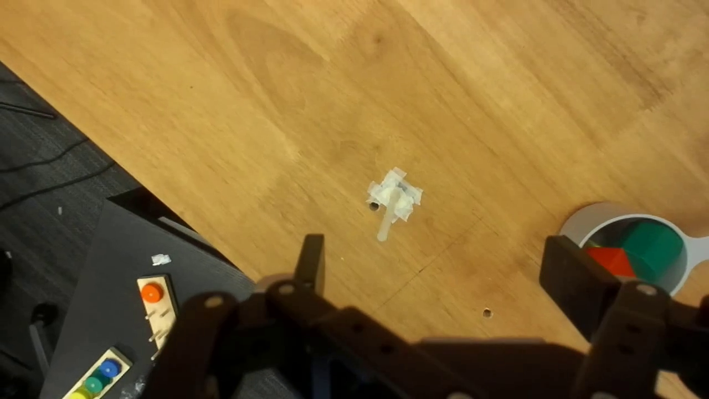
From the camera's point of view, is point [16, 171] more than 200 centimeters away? no
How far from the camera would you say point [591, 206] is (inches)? 14.2 inches
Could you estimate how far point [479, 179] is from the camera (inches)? 14.8 inches
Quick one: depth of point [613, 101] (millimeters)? 343 millimeters
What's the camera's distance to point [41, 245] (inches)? 57.2 inches
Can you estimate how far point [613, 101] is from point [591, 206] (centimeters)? 9.1 centimeters
